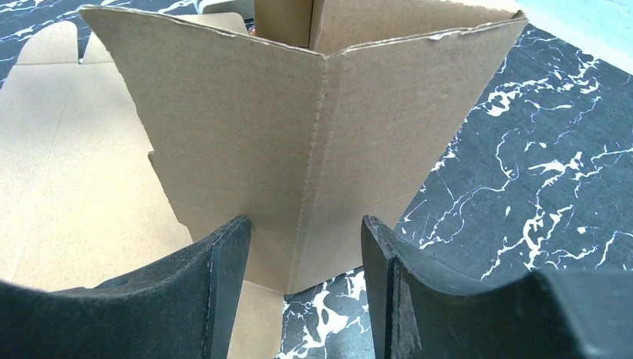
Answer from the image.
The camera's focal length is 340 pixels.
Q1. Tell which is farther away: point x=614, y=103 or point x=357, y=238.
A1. Point x=614, y=103

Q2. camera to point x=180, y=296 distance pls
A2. About 0.074 metres

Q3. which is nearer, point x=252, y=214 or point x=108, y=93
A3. Point x=252, y=214

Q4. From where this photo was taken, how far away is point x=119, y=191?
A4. About 0.265 metres

